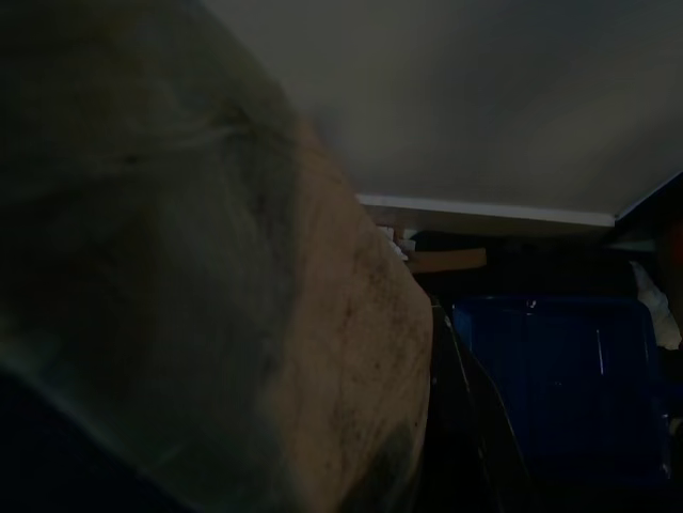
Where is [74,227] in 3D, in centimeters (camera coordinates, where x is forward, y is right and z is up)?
(5.7, -3.6, 0.4)

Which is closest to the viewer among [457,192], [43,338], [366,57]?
[43,338]

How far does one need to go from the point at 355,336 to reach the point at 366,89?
42.5 centimetres

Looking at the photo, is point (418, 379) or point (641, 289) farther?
point (641, 289)

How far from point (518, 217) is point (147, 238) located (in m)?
0.68

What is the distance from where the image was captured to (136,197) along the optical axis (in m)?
0.06

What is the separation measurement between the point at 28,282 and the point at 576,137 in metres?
0.53

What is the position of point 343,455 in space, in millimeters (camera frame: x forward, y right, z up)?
(59, 0, -28)

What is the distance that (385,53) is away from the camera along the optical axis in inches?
15.69

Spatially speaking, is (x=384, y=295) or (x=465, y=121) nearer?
(x=384, y=295)

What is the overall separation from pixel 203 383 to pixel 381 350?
2.6 centimetres

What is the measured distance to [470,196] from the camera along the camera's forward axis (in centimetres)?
64.7

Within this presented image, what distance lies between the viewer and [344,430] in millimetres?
60

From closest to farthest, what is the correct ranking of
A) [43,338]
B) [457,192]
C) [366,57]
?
[43,338] → [366,57] → [457,192]

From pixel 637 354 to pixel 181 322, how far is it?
0.74 m

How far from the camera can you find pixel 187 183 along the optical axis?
6.5 cm

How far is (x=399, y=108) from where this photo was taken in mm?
470

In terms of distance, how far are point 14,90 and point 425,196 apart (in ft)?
2.03

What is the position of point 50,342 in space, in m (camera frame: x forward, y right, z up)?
(0.053, -0.037, -0.011)

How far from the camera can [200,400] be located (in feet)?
0.20

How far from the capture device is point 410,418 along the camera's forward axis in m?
0.07

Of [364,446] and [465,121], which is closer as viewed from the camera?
[364,446]

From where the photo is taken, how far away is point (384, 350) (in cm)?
6.7
